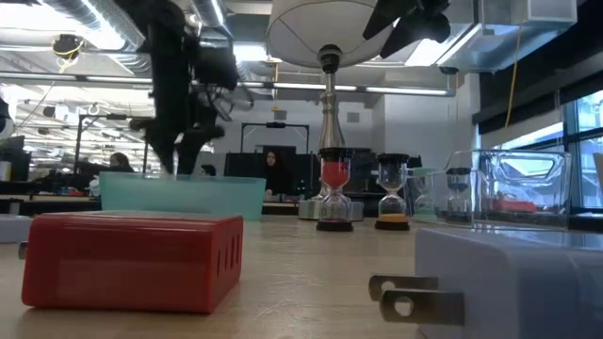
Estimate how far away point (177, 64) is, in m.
0.479
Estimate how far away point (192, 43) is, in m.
0.492
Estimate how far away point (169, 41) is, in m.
0.497
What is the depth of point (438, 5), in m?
0.418
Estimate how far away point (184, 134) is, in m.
0.472
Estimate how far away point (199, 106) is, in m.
0.527
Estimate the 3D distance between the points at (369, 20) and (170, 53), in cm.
29.9
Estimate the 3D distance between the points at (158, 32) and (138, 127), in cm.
16.2
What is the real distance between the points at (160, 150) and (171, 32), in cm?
19.4
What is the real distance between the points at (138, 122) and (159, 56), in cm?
12.4
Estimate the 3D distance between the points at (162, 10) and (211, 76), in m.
0.115
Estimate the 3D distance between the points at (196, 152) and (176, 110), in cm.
7.5
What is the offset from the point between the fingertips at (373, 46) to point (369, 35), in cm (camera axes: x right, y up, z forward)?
-1.3, 0.1, -3.5
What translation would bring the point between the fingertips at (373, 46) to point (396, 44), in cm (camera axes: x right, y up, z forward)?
3.8, 0.9, 1.6
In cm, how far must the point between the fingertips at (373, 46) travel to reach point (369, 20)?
4.5
